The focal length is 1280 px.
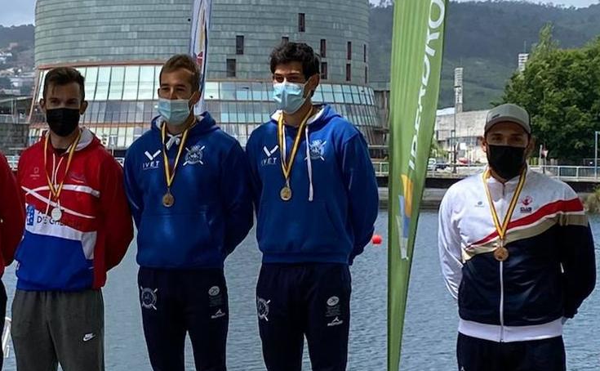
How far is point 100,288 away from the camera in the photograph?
5.55 metres

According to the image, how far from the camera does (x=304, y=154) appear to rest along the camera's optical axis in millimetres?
5322

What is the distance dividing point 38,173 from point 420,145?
6.82 ft

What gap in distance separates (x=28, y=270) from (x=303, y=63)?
4.89 feet

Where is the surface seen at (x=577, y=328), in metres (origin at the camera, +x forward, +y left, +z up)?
(24.87, -5.36, -2.77)

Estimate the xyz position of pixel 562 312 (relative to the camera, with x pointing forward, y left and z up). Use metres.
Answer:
(5.31, -1.08, -0.52)

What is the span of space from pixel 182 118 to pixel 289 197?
61cm

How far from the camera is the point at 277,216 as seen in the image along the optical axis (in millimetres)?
5286

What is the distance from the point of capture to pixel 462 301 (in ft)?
17.6

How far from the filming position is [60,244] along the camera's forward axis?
17.9ft

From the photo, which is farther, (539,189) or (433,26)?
(433,26)

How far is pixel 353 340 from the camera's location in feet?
73.2

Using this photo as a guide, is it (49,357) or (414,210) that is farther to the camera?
(414,210)

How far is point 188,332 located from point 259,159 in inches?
35.8

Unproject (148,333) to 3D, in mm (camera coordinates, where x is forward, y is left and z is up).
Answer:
(5499, 659, -643)

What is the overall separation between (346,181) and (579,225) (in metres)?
0.97

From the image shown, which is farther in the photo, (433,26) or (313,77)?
(433,26)

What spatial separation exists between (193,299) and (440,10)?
2114 mm

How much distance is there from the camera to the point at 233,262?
41160 mm

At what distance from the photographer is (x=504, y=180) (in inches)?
213

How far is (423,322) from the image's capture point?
2576 centimetres
